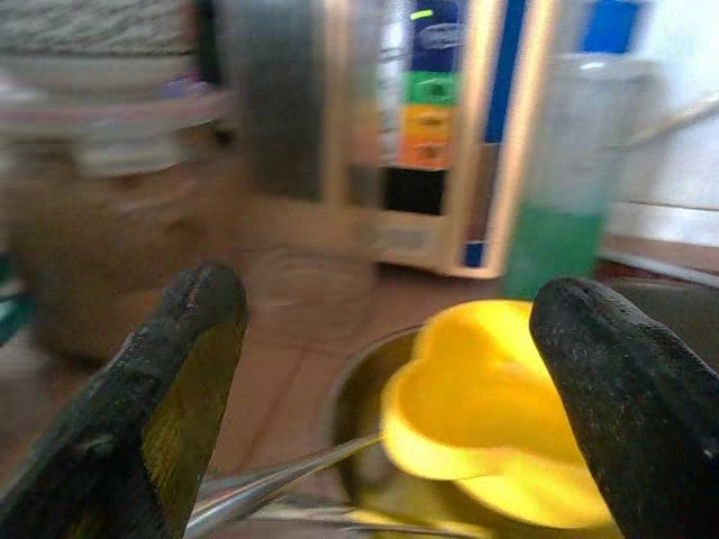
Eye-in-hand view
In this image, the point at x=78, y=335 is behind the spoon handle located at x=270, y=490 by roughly 0.098 metres.
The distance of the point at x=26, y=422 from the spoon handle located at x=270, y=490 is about 0.160 metres.
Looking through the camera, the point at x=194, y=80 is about 0.229 metres away.
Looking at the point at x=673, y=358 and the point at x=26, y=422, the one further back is the point at x=26, y=422.
